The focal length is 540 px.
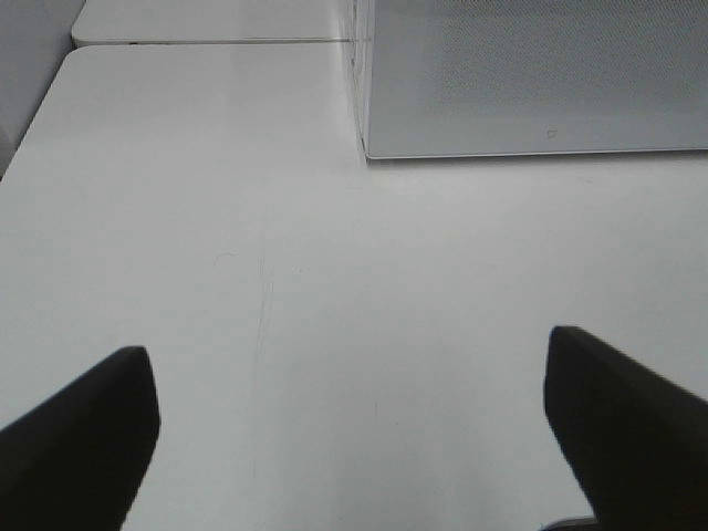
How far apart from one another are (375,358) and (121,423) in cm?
30.4

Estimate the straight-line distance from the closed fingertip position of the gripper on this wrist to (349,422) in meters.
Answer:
0.260

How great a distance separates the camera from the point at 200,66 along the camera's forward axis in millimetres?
657

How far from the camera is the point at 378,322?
0.419 metres

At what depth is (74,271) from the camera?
0.448m

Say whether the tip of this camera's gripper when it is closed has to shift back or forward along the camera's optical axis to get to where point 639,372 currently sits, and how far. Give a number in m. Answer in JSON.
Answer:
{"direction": "back", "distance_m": 0.027}

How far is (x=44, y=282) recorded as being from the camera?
1.441ft

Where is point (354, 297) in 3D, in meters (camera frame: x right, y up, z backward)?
(0.002, -0.044, -0.434)

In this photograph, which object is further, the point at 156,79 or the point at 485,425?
the point at 156,79

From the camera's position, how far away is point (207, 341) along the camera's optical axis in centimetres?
40.5

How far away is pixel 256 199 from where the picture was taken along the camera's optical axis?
19.97 inches

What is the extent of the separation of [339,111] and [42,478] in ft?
1.812

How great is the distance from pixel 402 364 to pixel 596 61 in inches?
11.72

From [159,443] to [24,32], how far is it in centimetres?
47.8

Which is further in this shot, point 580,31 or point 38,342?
point 580,31

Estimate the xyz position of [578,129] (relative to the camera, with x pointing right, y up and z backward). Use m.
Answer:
(0.210, 0.103, -0.511)

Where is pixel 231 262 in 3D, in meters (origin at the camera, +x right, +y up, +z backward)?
(-0.100, -0.018, -0.456)

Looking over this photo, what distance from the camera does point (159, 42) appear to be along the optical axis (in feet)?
2.270

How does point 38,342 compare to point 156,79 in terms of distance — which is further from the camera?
point 156,79

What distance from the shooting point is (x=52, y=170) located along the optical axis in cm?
52.9

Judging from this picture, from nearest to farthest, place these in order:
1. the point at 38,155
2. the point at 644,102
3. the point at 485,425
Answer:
1. the point at 485,425
2. the point at 644,102
3. the point at 38,155

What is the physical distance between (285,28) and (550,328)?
519 millimetres

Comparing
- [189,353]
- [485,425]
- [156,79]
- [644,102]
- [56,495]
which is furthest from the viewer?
[156,79]

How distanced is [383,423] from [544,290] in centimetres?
17.3

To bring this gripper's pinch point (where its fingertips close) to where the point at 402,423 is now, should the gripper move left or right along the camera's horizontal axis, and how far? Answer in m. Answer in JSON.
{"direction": "right", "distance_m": 0.033}

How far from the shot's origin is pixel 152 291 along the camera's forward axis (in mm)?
435

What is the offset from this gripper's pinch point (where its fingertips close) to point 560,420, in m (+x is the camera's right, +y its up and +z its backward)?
(0.044, -0.006, 0.005)
